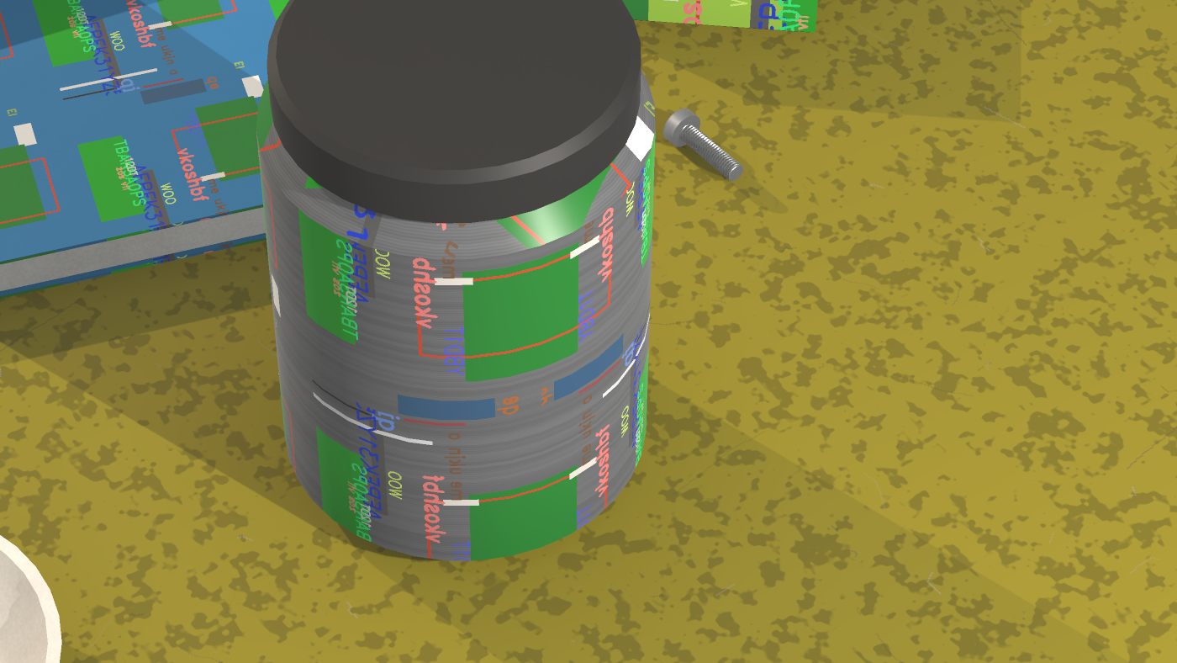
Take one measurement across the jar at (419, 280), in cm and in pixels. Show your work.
Physical size ≈ 8.2 cm
Opposite edges: (270, 280), (650, 280)
Size in the image = 650 − 270 = 380 px
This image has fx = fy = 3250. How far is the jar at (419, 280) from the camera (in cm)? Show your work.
Depth = focal length × physical size / size in the image = 3250 × 8.2 / 380 = 70.1 cm
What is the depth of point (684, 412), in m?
0.77
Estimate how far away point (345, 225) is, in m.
0.66
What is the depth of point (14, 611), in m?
0.71
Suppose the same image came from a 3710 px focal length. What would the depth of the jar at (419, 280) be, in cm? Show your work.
Depth = focal length × physical size / size in the image = 3710 × 8.2 / 380 = 80.1 cm
